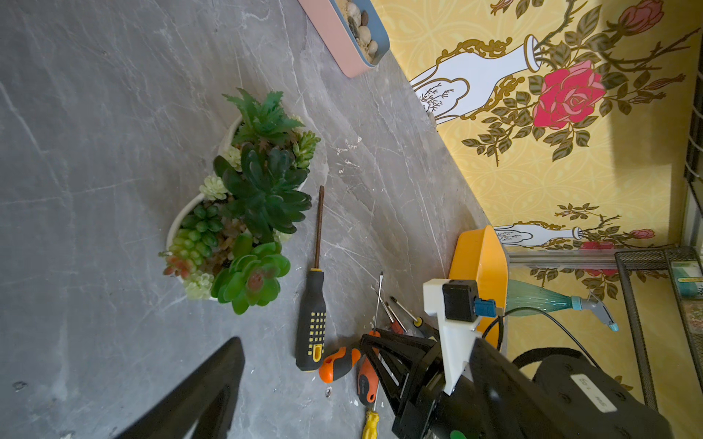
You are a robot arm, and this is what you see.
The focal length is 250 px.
How much space is there between your fingertips and the potted succulent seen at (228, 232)?
1. 5.4 inches 2. 7.8 inches 3. 11.3 inches
1
sideways offset the green artificial plant seen at (247, 285) vs gripper
1. 3.0 inches to the right 2. 3.0 inches to the left
2
Determine if the end effector, advanced 2 inches along its pointing direction, would still be short of the green artificial plant seen at (247, 285).
1. No 2. Yes
2
